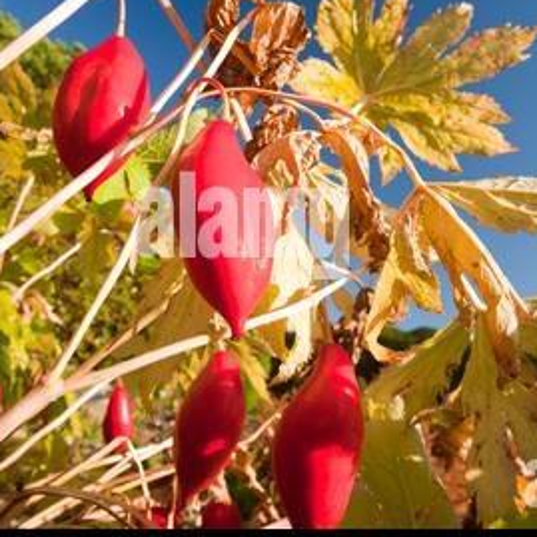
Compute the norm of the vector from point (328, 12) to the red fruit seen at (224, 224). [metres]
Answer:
0.215 metres
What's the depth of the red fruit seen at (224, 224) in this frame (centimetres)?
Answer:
15.7 centimetres
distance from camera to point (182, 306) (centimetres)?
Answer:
24.6 centimetres
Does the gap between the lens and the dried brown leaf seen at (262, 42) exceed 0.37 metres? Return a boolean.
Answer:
False
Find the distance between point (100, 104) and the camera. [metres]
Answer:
0.184 metres
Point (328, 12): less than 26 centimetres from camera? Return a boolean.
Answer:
False
